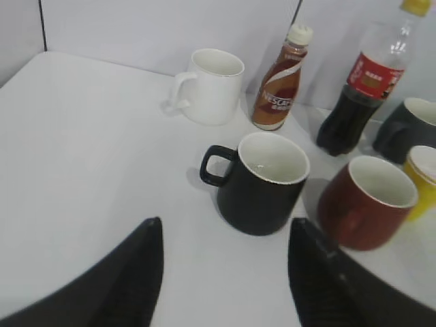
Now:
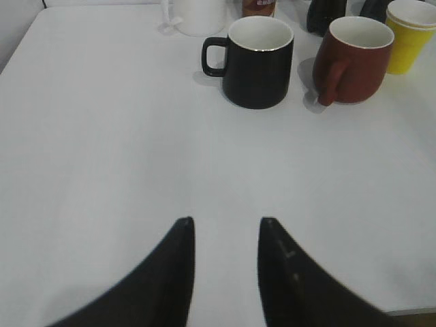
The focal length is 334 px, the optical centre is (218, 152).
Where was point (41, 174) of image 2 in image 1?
out of view
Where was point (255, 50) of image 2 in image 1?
[264, 180]
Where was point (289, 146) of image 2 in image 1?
[281, 299]
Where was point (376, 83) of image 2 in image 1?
[388, 238]
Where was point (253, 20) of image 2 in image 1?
[266, 138]
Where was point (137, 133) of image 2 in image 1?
[105, 239]
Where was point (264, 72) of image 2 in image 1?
[269, 202]
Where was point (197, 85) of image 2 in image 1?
[189, 186]
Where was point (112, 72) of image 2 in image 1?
[97, 147]
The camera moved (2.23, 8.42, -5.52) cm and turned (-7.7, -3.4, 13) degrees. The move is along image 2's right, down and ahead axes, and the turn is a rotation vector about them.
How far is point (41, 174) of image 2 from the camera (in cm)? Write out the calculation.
In image 1: out of view, so can't triangulate
Depth ~ 35.9 cm
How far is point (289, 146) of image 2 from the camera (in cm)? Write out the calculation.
In image 1: (281, 299)
Lens distortion: small
Without the rotation = (281, 299) rotated by (7.7, 3.4, -13) degrees = (324, 231)
Disparity in y = 231 - 146 = 85 px
Pixels from centre = 231 - 152 = 79 px
Depth = (focal length * move down - pixels from centre * move ahead) / disparity = (334 * 8.42 - 79 * (-5.52)) / 85 = (2812.28 - (-436.08)) / 85 = 3248.36 / 85 = 38.2 cm
